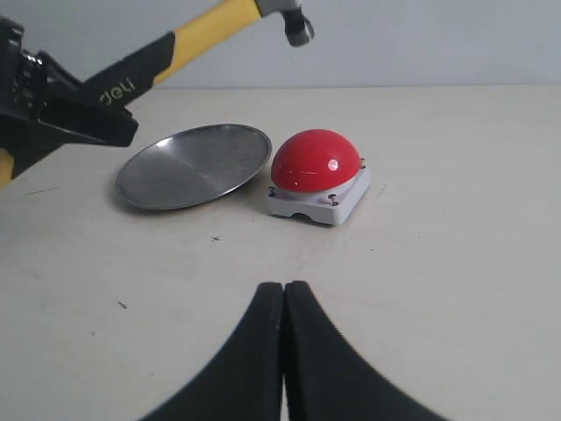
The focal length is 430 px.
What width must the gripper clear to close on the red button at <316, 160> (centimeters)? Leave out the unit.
8.8

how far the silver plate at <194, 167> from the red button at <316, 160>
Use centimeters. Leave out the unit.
22.6

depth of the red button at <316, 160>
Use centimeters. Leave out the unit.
41.5

